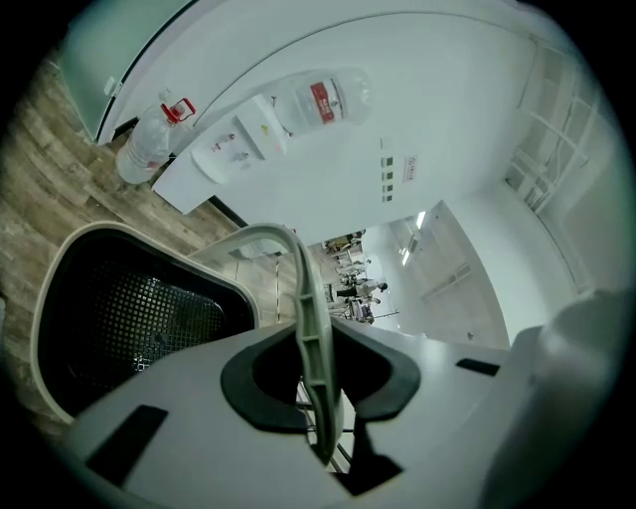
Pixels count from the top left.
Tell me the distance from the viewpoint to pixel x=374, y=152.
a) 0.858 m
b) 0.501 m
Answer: a)
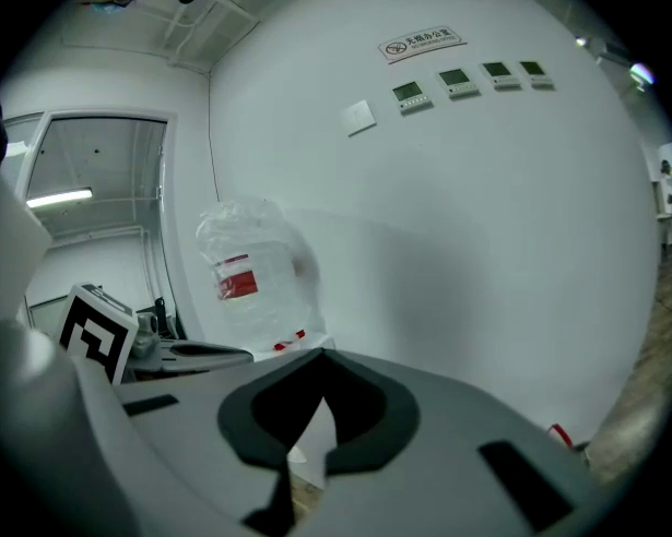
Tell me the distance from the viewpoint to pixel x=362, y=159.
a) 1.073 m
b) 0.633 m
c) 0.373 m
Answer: c)
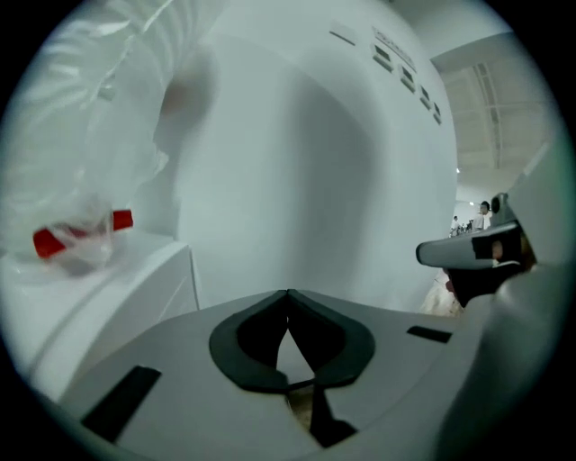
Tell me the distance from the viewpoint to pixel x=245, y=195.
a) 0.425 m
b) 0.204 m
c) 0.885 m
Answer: b)
